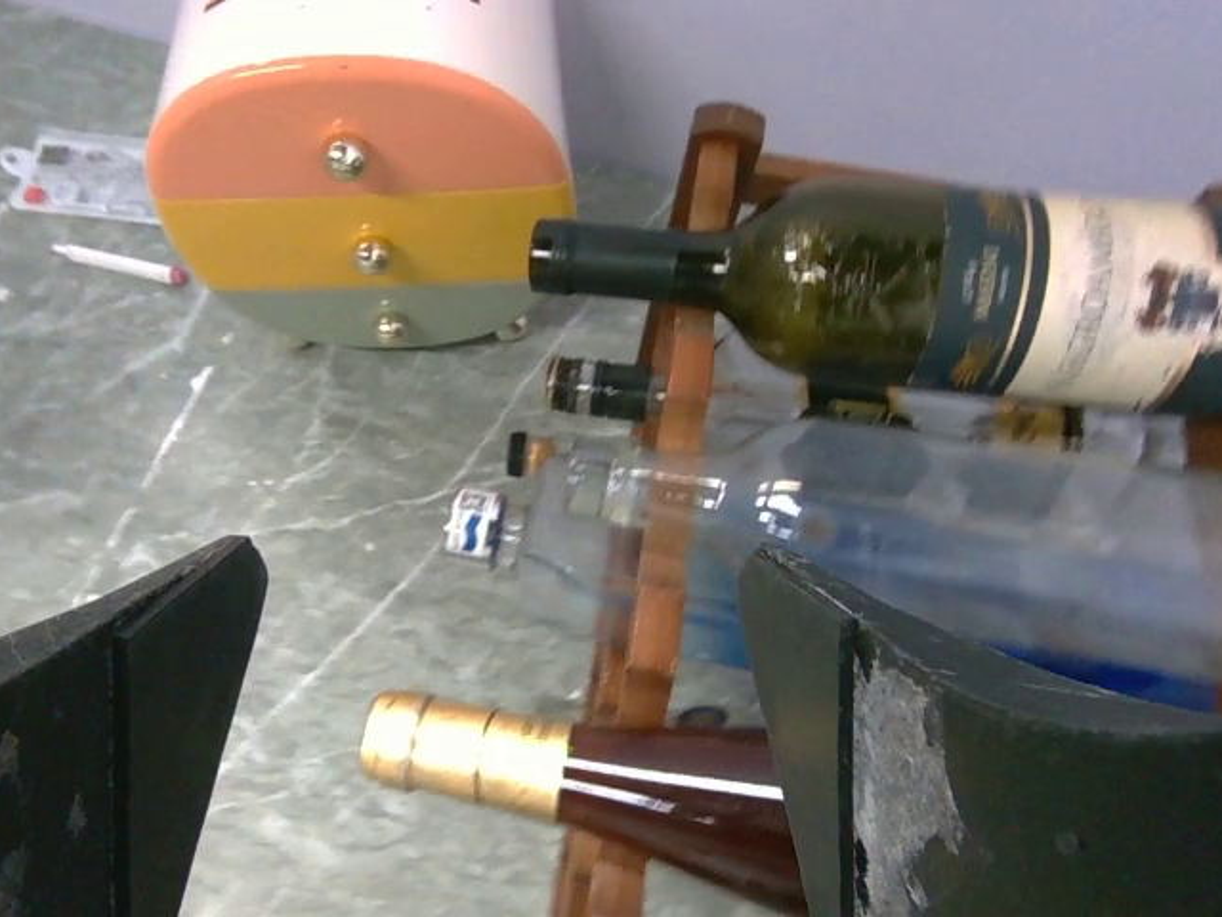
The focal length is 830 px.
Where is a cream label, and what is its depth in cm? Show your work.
Position in the image: (1116, 302)
Endpoints: (1093, 403), (1110, 201)
Apparent span = √((1110 - 1093)² + (403 - 201)²) = 203 px
Physical span ≈ 6.6 cm
Depth = focal length · physical span / apparent span = 830 · 6.6 / 203 = 27.0 cm
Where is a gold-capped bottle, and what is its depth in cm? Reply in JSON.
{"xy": [470, 749], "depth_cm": 23.9}
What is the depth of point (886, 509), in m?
0.258
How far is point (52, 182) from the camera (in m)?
0.655
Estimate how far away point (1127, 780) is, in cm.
5.2
